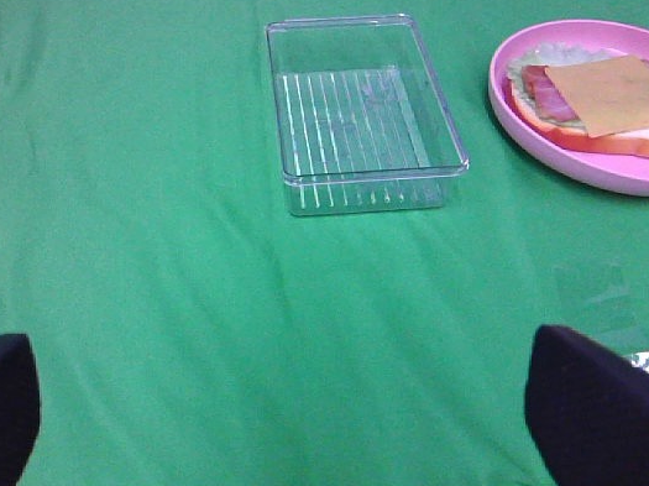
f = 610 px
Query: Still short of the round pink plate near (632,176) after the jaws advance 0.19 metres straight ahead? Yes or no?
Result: yes
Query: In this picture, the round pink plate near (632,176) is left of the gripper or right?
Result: right
